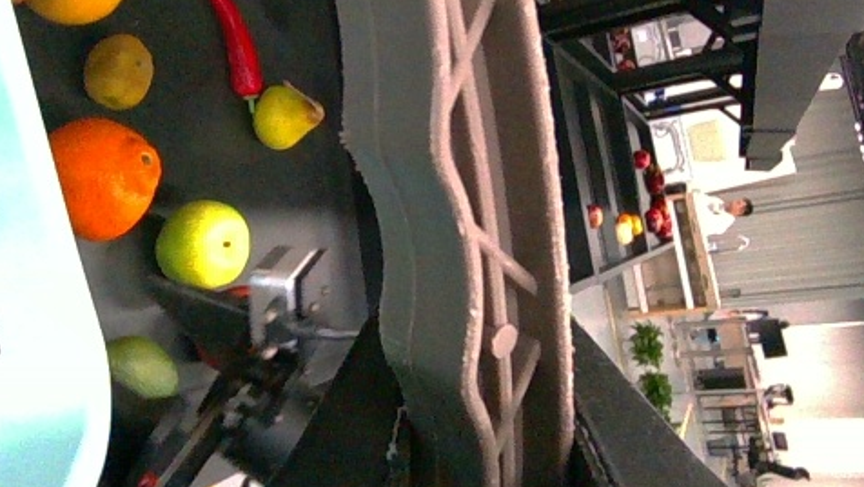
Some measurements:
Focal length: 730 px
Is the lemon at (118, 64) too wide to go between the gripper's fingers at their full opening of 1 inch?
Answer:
Yes.
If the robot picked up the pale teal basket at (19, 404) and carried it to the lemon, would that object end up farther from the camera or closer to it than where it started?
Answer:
Farther.
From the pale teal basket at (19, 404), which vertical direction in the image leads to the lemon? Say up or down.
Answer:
Up.
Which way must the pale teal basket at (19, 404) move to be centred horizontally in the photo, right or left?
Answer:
Right.
